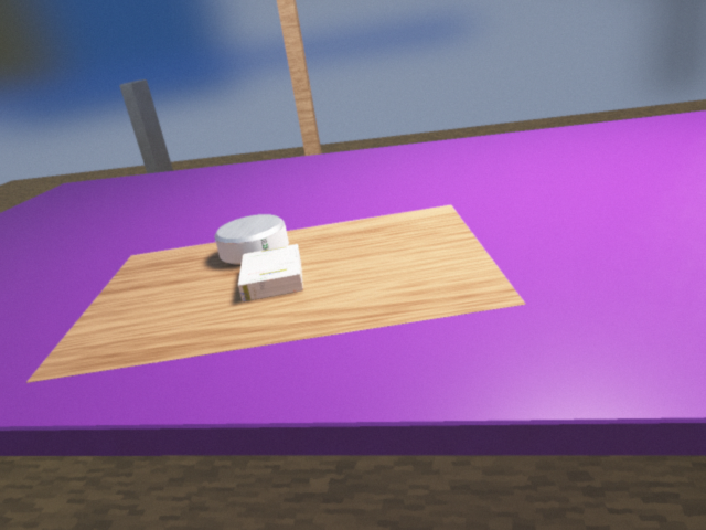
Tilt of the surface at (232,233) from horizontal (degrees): 1
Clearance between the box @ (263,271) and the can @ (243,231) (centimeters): 0.9
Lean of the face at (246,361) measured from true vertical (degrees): 90
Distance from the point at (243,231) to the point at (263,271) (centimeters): 9.7
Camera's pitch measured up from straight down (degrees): 66
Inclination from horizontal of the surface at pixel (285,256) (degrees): 0
